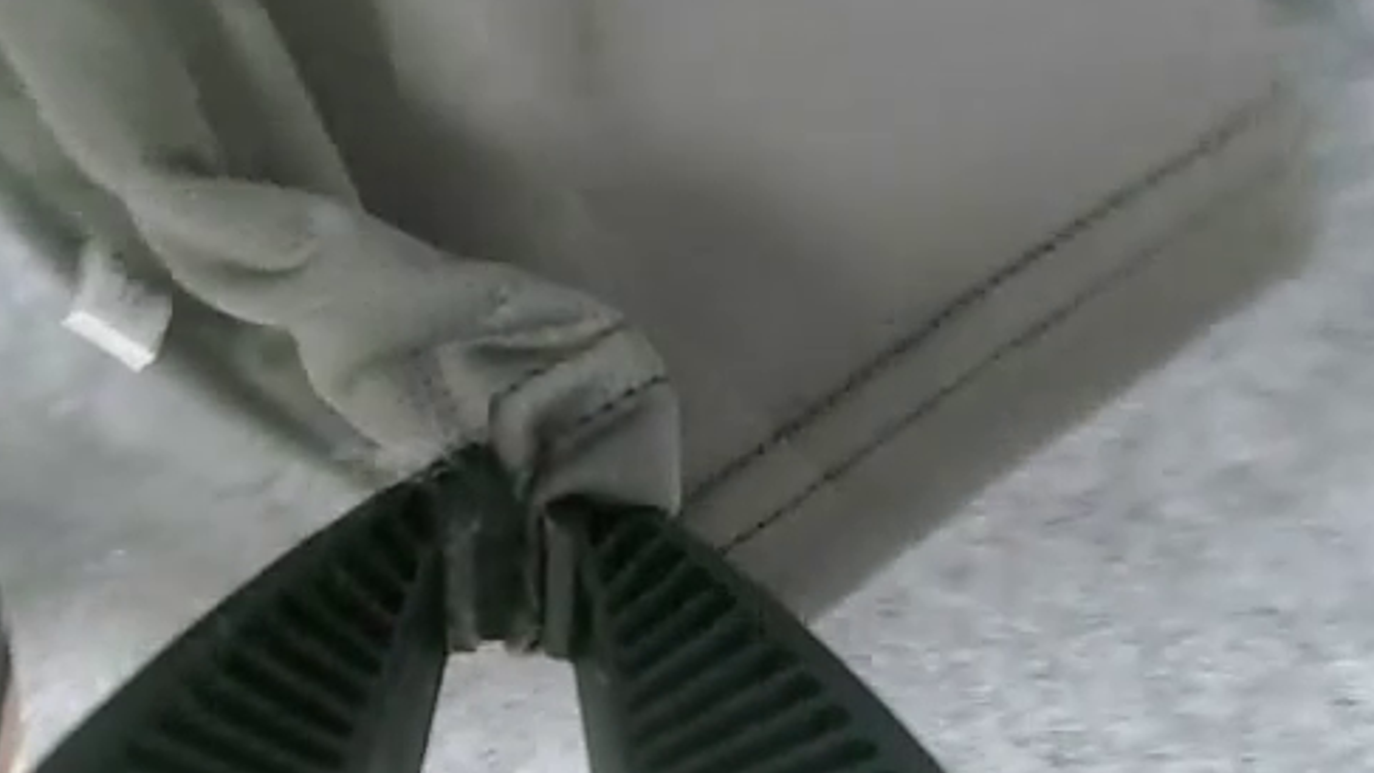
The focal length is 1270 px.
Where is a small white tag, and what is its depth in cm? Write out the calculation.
Pixel: (117, 314)
Opposite edges: (77, 284), (162, 336)
Size in pixels = sqrt((162 - 77)**2 + (336 - 284)**2) = 100 px
Real size ~ 1.6 cm
Distance from the camera = focal length * real size / size in pixels = 1270 * 1.6 / 100 = 20.3 cm
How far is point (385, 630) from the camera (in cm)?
10.5
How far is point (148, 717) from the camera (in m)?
0.089
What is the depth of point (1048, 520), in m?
0.219
